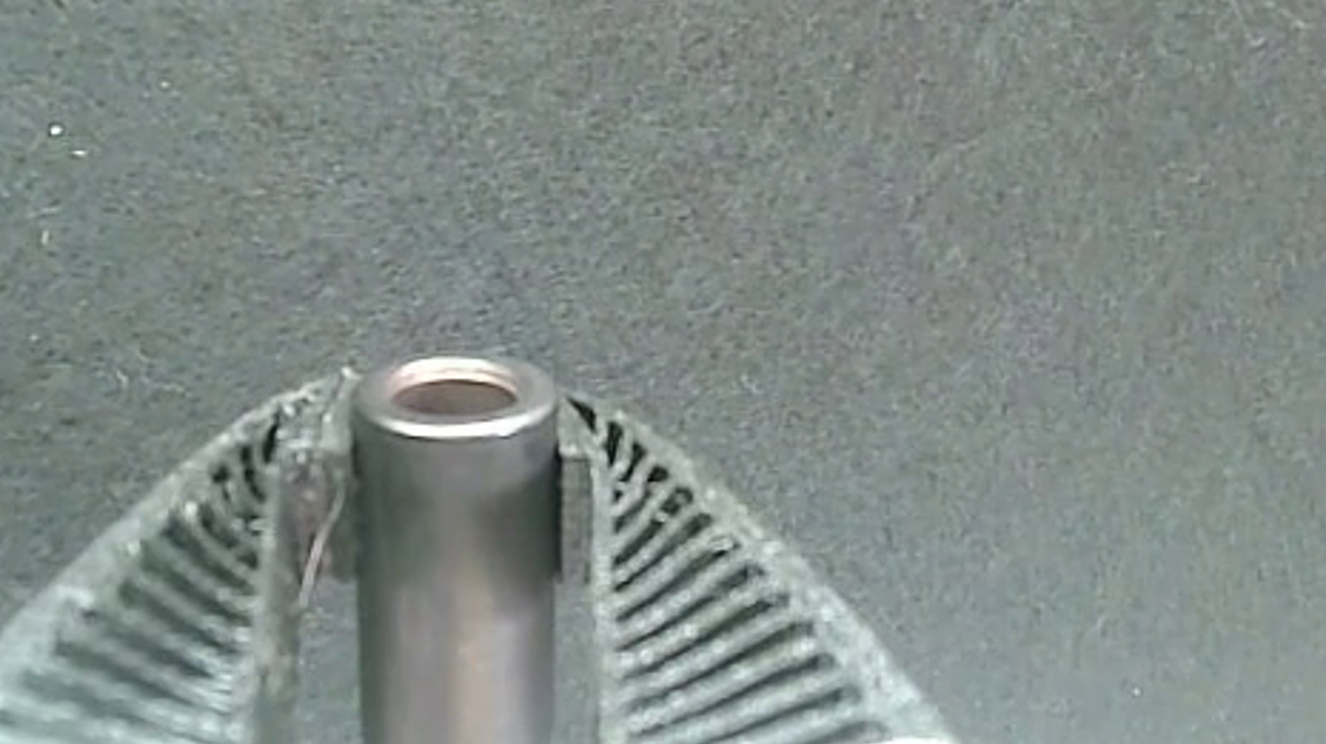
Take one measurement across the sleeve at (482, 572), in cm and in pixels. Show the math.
True size ≈ 2.0 cm
Endpoints: (355, 572), (560, 572)
Apparent size = 560 - 355 = 205 px
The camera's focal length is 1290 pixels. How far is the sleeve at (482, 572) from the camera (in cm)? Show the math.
Depth = focal length × true size / apparent size = 1290 × 2.0 / 205 = 12.6 cm
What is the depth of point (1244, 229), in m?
0.257
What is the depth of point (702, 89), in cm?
21.4
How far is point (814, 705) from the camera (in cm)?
9.1
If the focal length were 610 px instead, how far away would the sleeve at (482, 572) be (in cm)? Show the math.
Depth = focal length × true size / apparent size = 610 × 2.0 / 205 = 6.0 cm
